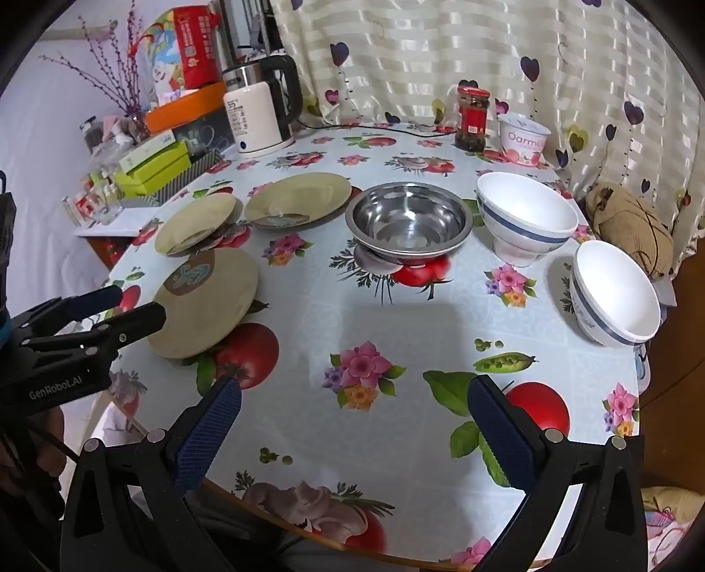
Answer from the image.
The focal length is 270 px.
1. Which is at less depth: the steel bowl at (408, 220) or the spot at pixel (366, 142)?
The steel bowl at (408, 220)
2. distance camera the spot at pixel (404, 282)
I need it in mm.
251 mm
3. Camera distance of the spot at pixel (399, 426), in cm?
17 cm
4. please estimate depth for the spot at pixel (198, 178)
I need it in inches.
22 in
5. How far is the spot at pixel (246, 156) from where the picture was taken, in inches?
21 in
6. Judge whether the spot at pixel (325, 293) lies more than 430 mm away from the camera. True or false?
False
